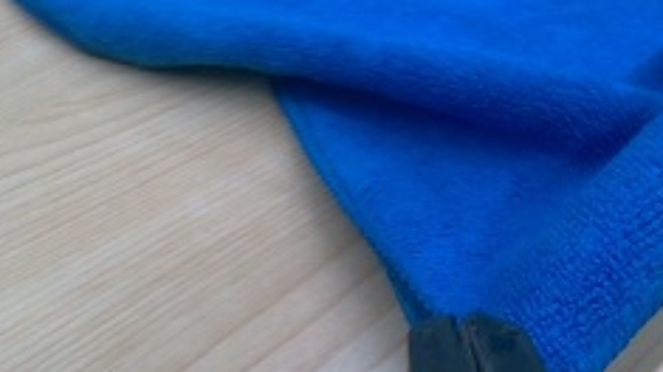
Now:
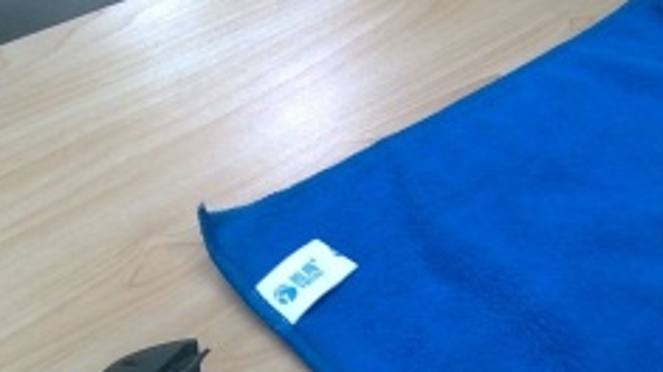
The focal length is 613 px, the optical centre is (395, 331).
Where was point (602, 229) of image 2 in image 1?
out of view
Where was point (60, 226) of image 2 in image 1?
out of view
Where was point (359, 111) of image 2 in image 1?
out of view
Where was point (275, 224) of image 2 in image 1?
out of view
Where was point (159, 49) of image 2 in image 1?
out of view
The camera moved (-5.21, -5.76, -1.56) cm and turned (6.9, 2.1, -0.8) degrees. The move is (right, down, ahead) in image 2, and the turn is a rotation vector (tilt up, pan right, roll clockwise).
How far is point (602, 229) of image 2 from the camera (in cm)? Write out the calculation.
Match in image 1: out of view, so can't triangulate
Estimated depth ≈ 24.0 cm
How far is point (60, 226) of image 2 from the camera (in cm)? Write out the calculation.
Match in image 1: out of view, so can't triangulate
Estimated depth ≈ 23.7 cm
